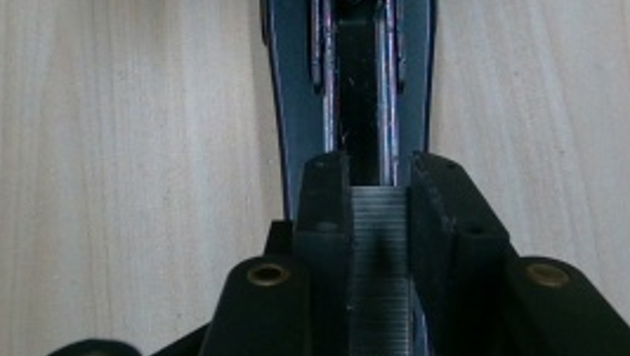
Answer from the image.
For this image, is the camera closer to the spot at x=487, y=284 or not, when compared with the narrow open channel at x=362, y=102? Yep
From this vantage point, how far off is the spot at x=605, y=288? Round it. Around 15 cm
how far the spot at x=605, y=288 from the narrow open channel at x=362, y=102
Round it. Around 10 cm
What's the 3D distance the spot at x=76, y=74 to the spot at x=114, y=170? Round it. Around 3 cm
How far into the scene is the spot at x=76, y=74, counting from the camera? Round it. Around 16 cm
Compare the depth of the spot at x=395, y=199 and the spot at x=614, y=281. Which is farther? The spot at x=614, y=281
Which one is farther, camera-wise: the spot at x=114, y=170 or the spot at x=263, y=326? The spot at x=114, y=170
